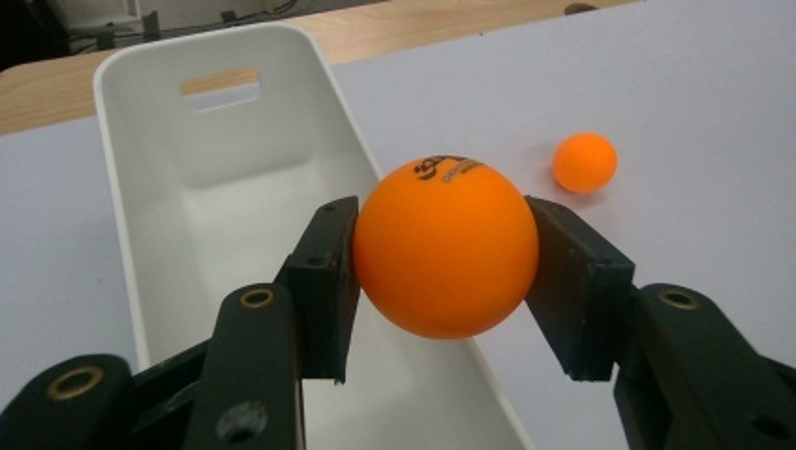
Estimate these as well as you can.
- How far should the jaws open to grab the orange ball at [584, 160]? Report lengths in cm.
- About 3.8 centimetres, judging by the image.
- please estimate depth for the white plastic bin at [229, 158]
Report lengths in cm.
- About 25.3 centimetres from the camera.
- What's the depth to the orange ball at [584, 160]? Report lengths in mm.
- Around 262 millimetres.
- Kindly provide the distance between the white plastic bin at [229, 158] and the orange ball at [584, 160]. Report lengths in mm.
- ~225 millimetres
